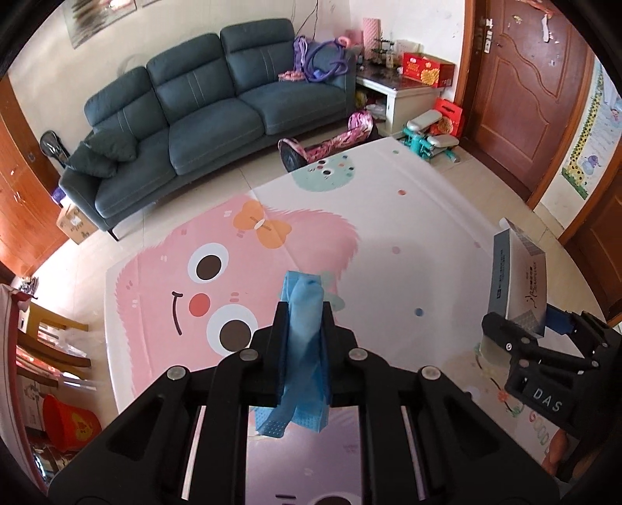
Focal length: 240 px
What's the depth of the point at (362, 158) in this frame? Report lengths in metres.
0.461m.

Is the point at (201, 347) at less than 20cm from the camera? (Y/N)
N.

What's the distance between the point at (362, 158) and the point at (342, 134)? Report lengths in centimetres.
110.9cm.

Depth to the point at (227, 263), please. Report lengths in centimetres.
33.9cm.

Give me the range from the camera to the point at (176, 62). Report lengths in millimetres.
1242mm.

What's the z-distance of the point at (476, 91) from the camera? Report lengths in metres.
1.236m.

